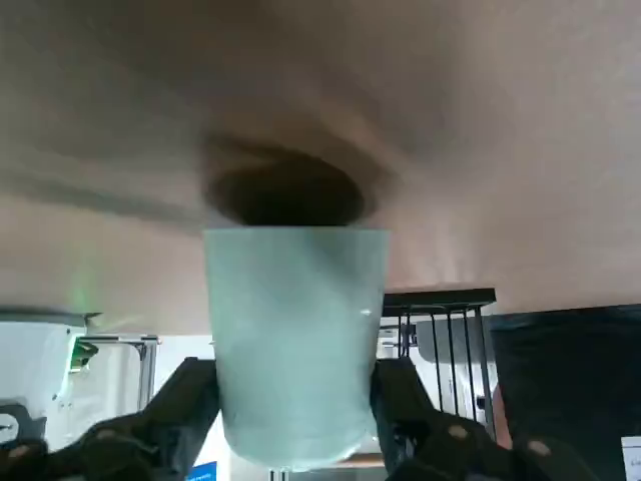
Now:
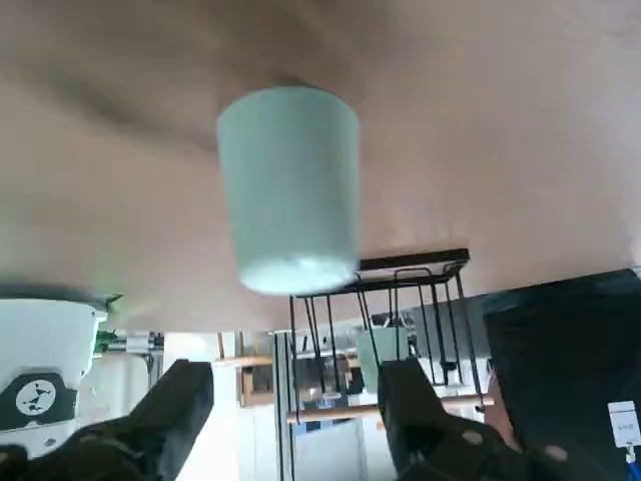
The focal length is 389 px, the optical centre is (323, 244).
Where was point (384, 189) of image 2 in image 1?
[411, 247]
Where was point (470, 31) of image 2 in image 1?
[604, 92]
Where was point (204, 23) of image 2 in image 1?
[150, 69]
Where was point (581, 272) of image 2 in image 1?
[608, 302]
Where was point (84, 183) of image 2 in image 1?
[19, 237]
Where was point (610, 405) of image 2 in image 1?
[624, 439]
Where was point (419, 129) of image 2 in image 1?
[475, 198]
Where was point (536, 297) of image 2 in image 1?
[550, 316]
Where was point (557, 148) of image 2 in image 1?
out of view
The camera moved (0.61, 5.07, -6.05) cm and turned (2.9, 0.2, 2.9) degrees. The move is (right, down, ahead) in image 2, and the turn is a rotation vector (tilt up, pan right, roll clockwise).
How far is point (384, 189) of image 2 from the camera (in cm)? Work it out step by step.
Match in image 1: (411, 247)
Lens distortion: small
With the camera's turn undone = (411, 247) rotated by (-2.9, -0.2, -2.9) degrees = (410, 262)
Disparity in y = 262 - 189 = 73 px
Pixels from centre = 262 - 244 = 18 px
Depth = (focal length * move down - pixels from centre * move ahead) / disparity = (389 * 5.07 - 18 * (-6.05)) / 73 = (1972.23 - (-108.9)) / 73 = 2081.13 / 73 = 28.5 cm
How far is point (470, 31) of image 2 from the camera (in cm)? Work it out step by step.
Match in image 1: (604, 92)
Lens distortion: small
With the camera's turn undone = (604, 92) rotated by (-2.9, -0.2, -2.9) degrees = (589, 101)
Disparity in x = 589 - 470 = 119 px
Pixels from centre = 589 - 323 = 266 px
Depth = (focal length * move right - pixels from centre * move ahead) / disparity = (389 * 0.61 - 266 * (-6.05)) / 119 = (237.29 - (-1609.3)) / 119 = 1846.59 / 119 = 15.5 cm
